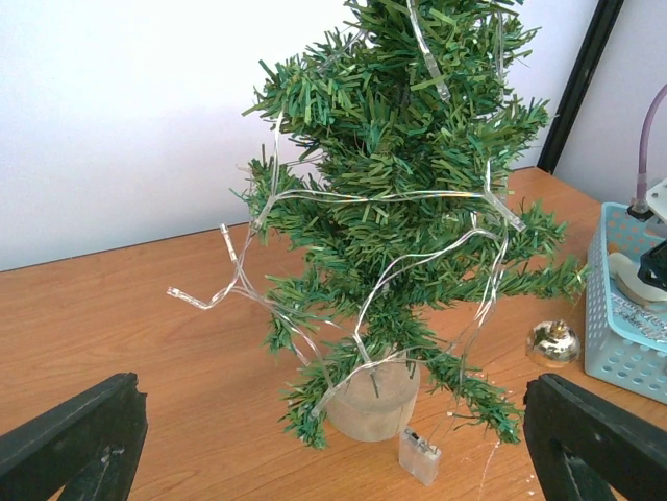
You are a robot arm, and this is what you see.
[request] Starting from the middle of the photo, should the arm slide left or right to touch the pale blue basket at column 626, row 359?
[1] right [2] left
[reply] 1
[request] Pushing the pale blue basket at column 626, row 359 leftward: does that bring it nearer the image centre?
[1] yes [2] no
[reply] 1
